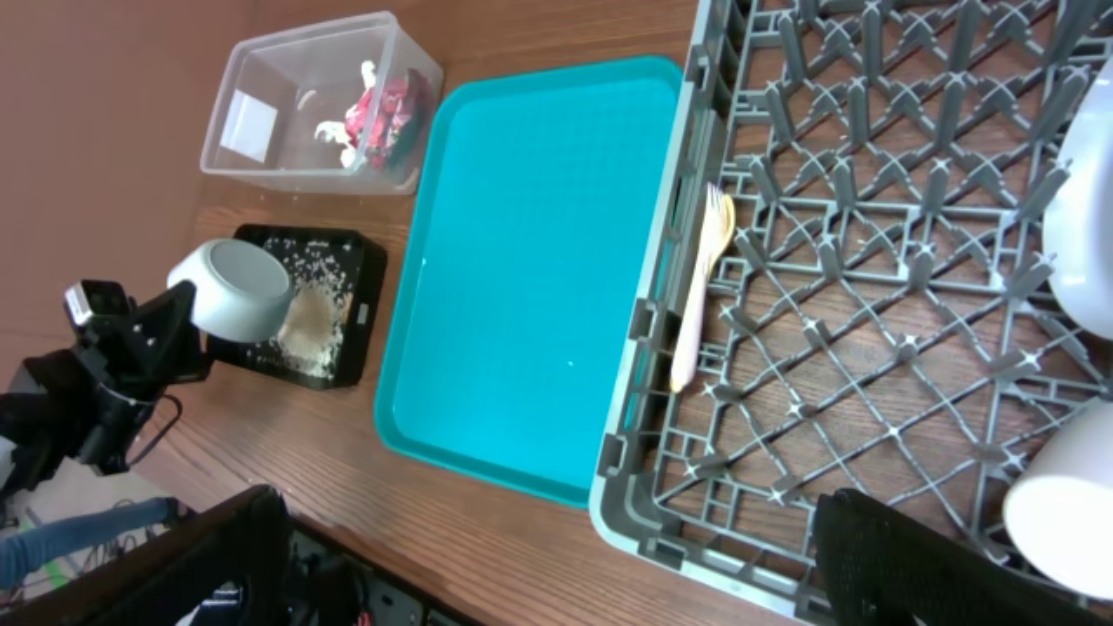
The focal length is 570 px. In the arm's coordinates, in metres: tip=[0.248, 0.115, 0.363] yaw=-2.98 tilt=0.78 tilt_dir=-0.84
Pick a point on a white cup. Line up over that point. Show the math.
White cup: at (1061, 496)
Spot straight below the gripper: (791, 449)
Offset right in the image ≈ 0.124 m
Offset up in the image ≈ -0.015 m
Image right, in the arm's axes = (cos(yaw), sin(yaw)) = (cos(-2.98), sin(-2.98)) = (-0.987, -0.161)
Image up, in the arm's axes = (-sin(yaw), cos(yaw)) = (0.161, -0.987)
Move = offset right · image right + offset up · image up = 0.124 · (-0.987, -0.161) + (-0.015) · (0.161, -0.987) = (-0.125, -0.005) m
Goal = tip + move = (0.248, 0.115) + (-0.125, -0.005) = (0.123, 0.110) m
Distance to move = √((-0.125)² + (-0.005)²) = 0.125 m
Already lined up (within 0.02 m)? 0.125 ≥ 0.02, so no
